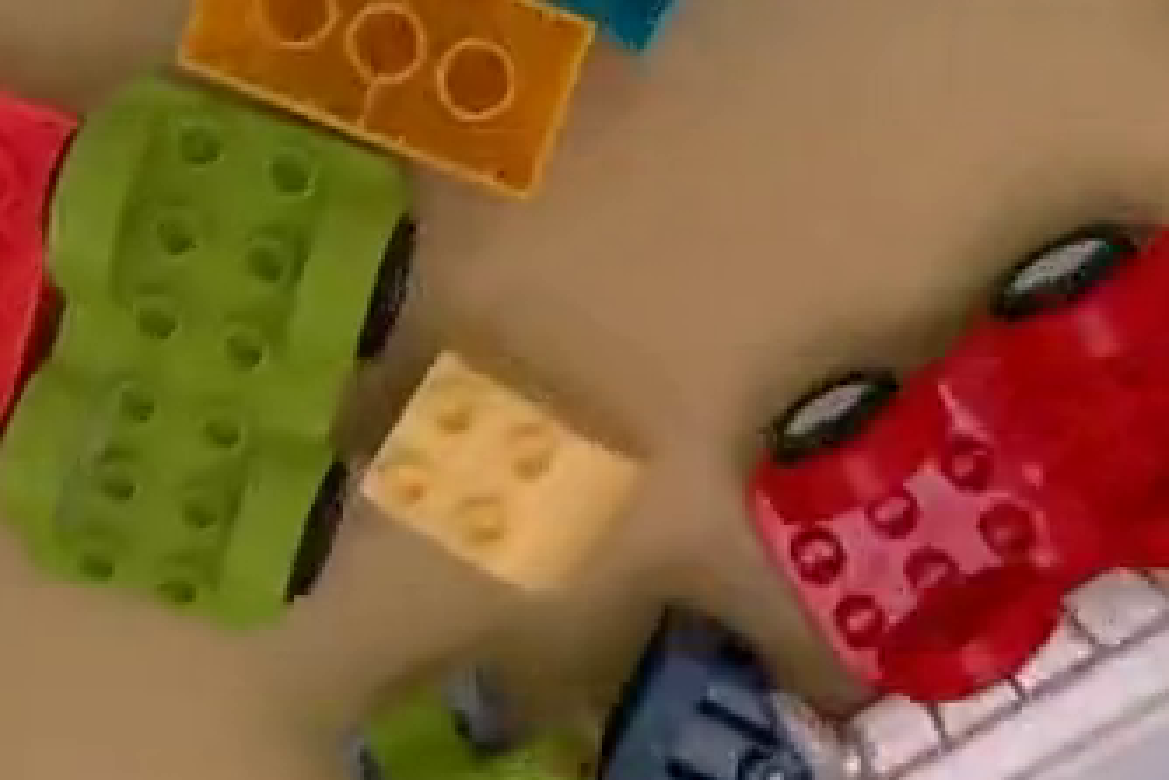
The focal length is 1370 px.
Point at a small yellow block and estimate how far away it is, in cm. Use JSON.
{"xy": [481, 470], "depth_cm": 25.3}
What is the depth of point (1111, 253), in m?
0.240
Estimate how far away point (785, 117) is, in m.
0.253
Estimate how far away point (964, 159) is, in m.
0.255
